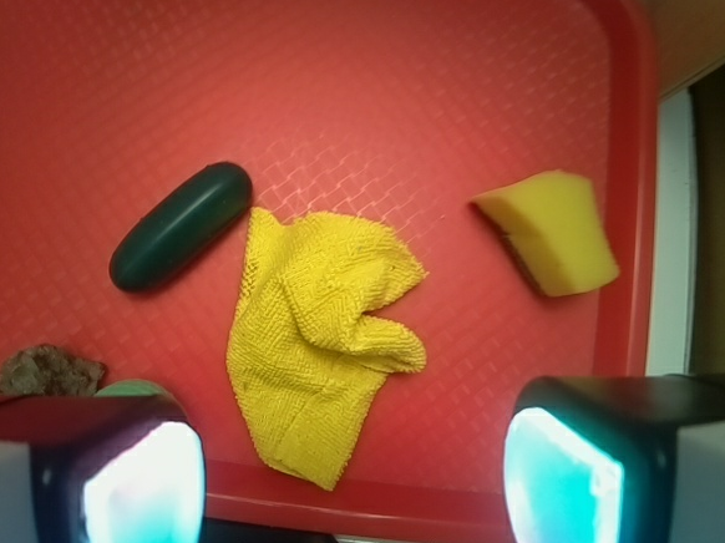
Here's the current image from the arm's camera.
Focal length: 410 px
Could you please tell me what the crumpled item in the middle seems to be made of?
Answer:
It seems to be made of a soft, textured fabric, like microfibre or terry cloth.
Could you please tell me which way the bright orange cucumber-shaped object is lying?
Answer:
The cucumber-shaped object is actually dark green, and it lies diagonally.
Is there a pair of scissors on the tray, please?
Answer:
No, there isn't.
What's the depth to point (x=618, y=228)? Measure in m. Format: JSON
Answer:
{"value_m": 0.197}
Are the camera and point (x=85, y=86) less than 0.3 m apart? Format: JSON
Answer:
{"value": true}
Has point (x=69, y=208) got more than 0.09 m of space between it and the camera? Format: JSON
Answer:
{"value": true}
What depth does the camera see the red tray @ (x=456, y=80) at? Measure in m. Format: JSON
Answer:
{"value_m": 0.206}
